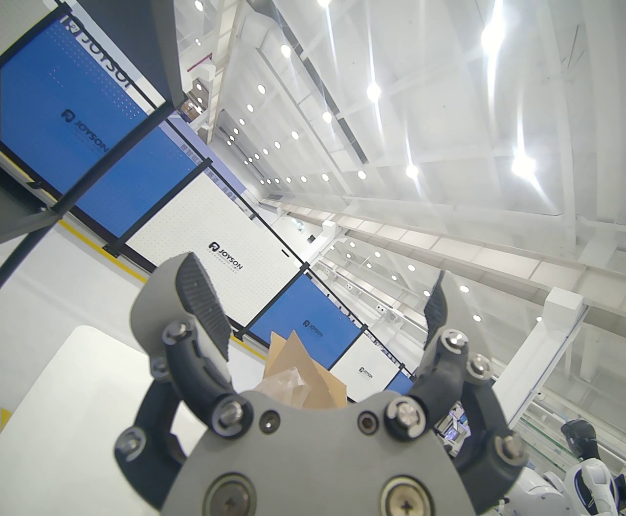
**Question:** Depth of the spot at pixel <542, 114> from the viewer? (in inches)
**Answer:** The spot at pixel <542, 114> sits about 187.3 in away.

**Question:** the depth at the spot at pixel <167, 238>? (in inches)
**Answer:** The camera is 84.3 in from the spot at pixel <167, 238>.

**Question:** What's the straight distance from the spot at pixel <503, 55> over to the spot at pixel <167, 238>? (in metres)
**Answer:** That's roughly 7.114 m.

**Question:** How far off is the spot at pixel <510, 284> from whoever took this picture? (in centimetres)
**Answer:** Roughly 753.2 cm from the viewpoint.

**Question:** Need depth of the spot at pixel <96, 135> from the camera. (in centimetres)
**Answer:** The spot at pixel <96, 135> sits about 169.9 cm away.

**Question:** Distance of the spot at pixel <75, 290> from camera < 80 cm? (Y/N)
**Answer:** N.

